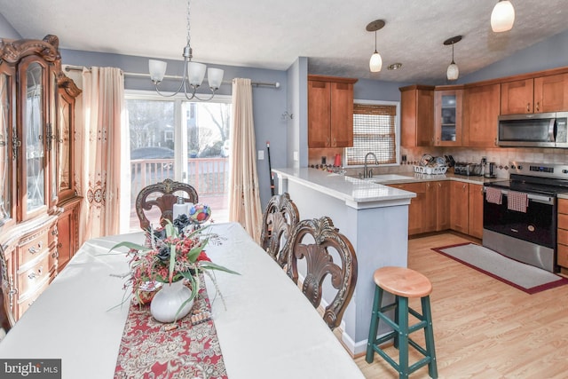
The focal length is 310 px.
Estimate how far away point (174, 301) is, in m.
1.118
